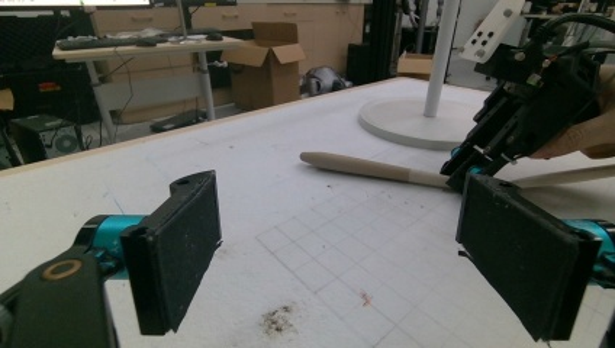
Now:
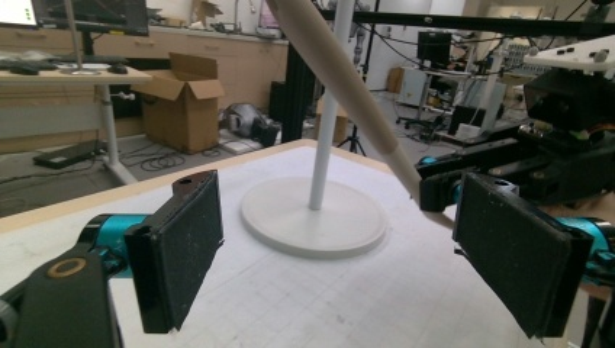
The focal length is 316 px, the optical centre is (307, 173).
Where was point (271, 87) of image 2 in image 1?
[349, 50]
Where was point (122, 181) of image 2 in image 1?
hidden
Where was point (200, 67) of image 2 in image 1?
[282, 33]
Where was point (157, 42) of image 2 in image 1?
[240, 14]
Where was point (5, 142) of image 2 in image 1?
[129, 114]
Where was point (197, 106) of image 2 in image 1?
[280, 72]
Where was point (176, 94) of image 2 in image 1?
[261, 61]
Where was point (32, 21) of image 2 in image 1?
[146, 1]
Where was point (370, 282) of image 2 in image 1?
hidden
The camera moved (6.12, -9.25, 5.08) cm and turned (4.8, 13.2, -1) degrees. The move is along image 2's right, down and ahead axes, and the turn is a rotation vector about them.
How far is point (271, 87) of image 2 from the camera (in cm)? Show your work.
Match in image 1: (349, 50)
Lens distortion: small
With the camera's turn undone = (349, 50) rotated by (-4.8, -13.2, 1) degrees = (278, 80)
Shift in x = 278 - 271 = 7 px, too small to triangulate
Depth ≈ 331.9 cm
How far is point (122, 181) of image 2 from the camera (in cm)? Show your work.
Match in image 1: hidden, so can't triangulate
Depth ≈ 171.0 cm
